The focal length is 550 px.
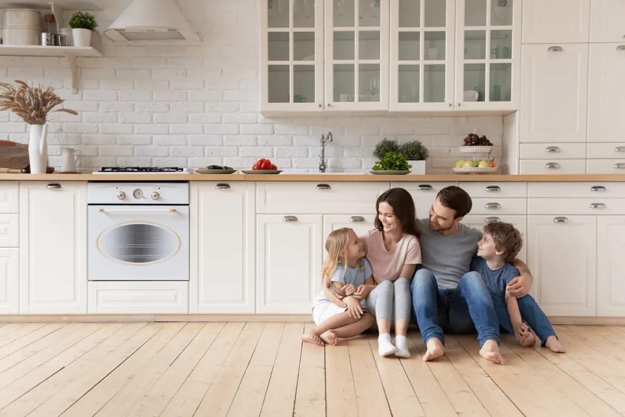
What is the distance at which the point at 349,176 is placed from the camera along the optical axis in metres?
3.09

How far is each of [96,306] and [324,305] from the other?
131 centimetres

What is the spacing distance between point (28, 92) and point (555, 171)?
3.26 metres

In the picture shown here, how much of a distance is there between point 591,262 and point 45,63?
367 cm

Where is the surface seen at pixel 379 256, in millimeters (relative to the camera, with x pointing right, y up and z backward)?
(339, -241, -2811)

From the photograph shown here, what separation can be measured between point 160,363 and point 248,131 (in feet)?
6.12

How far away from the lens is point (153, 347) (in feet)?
8.59

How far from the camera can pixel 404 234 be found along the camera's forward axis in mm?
2840

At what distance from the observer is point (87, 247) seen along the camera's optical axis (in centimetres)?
310

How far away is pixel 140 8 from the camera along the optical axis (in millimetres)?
3307

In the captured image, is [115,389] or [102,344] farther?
[102,344]

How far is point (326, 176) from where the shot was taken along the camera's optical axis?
3094mm

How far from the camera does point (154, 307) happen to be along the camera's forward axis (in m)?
3.12

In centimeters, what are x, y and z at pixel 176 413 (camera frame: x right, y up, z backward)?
(-44, -67, -181)

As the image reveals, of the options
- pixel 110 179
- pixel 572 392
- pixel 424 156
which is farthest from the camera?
pixel 424 156

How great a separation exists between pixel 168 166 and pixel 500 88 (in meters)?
2.23

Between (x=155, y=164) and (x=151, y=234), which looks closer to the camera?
(x=151, y=234)

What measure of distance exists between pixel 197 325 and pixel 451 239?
4.80 ft

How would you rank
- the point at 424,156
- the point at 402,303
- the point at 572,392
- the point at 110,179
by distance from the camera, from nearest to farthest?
the point at 572,392 < the point at 402,303 < the point at 110,179 < the point at 424,156

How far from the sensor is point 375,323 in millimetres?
2926

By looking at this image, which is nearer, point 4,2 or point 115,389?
point 115,389

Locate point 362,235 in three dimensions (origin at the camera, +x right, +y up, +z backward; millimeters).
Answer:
(266, -146, -2967)

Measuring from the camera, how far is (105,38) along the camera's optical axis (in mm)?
3744
